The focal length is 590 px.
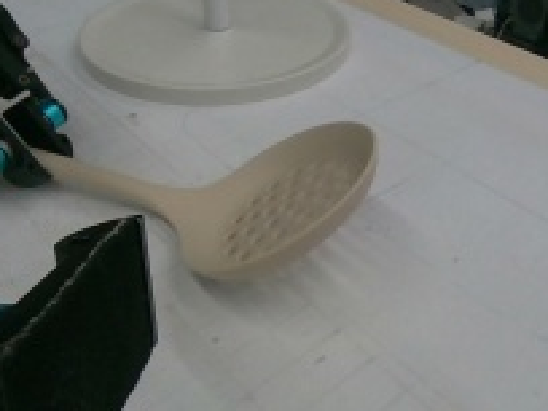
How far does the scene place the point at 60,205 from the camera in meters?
0.32

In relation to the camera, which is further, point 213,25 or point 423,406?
point 213,25

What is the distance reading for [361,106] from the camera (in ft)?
1.29

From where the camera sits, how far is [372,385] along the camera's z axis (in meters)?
0.22

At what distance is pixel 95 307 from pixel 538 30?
1.73m

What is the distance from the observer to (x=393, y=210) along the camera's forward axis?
12.08 inches

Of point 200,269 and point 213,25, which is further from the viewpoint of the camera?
point 213,25

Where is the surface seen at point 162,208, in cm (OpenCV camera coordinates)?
(-5.5, 0.2, 30.0)

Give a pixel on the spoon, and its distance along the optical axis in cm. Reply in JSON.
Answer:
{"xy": [283, 210], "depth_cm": 27.7}

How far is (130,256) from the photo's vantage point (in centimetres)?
9.0

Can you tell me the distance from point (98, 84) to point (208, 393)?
0.27m

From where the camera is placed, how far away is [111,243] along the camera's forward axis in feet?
0.28

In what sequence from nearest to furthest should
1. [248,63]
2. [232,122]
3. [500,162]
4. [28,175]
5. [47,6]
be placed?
[28,175], [500,162], [232,122], [248,63], [47,6]

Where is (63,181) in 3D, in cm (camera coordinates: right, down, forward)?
(-11.1, -1.3, 32.5)

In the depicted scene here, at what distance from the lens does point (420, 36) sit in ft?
1.58

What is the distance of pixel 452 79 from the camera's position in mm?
421

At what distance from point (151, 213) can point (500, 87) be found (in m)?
0.26

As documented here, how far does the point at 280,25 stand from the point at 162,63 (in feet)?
0.35
